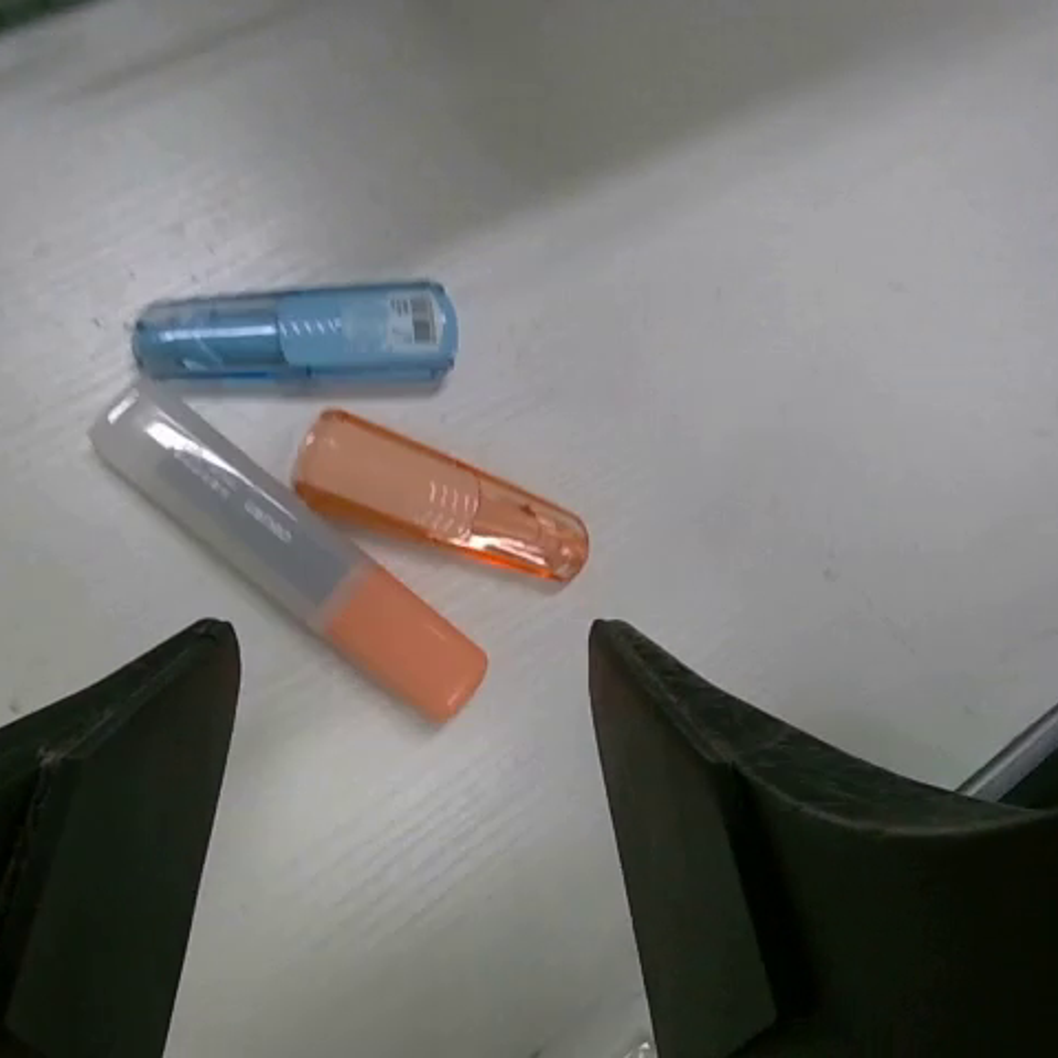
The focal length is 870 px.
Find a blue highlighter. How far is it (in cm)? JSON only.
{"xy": [378, 331], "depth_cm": 23.0}
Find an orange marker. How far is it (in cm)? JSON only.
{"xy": [366, 474], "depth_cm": 22.7}
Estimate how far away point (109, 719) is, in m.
0.097
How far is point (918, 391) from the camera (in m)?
0.291
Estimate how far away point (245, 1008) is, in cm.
22.0
